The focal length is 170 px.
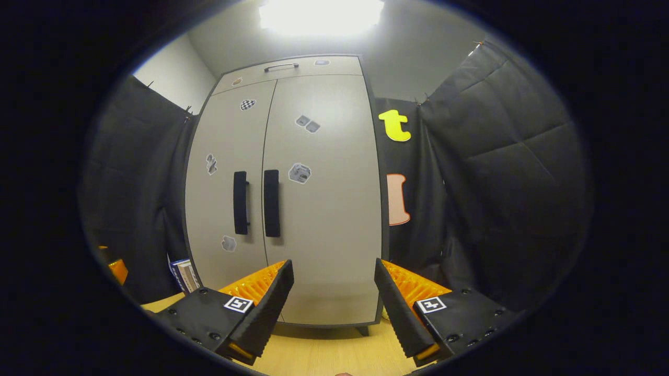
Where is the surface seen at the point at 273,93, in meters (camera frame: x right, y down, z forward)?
(-0.173, -0.311, 0.369)

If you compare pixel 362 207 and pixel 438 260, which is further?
pixel 438 260

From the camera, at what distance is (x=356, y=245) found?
322mm

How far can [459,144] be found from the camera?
0.49 metres

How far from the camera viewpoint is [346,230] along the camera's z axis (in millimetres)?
324

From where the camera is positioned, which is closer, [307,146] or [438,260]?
[307,146]

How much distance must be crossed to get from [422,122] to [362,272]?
2.663ft

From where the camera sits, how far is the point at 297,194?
0.33 meters

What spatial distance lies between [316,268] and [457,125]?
71.2cm

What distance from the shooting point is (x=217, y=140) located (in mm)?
352

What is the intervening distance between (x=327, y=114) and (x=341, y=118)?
3.6 cm

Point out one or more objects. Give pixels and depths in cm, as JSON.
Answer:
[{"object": "tall grey double-door shoe cabinet", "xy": [324, 219], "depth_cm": 32.7}]

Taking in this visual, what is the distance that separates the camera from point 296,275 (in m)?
0.32

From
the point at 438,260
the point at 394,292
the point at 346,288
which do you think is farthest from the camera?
the point at 438,260

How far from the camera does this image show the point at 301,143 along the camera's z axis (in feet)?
1.13

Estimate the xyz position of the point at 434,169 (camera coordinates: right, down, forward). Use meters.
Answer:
(0.459, -0.117, 0.683)

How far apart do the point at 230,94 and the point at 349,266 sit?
65.3 centimetres

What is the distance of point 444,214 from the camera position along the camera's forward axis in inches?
26.14
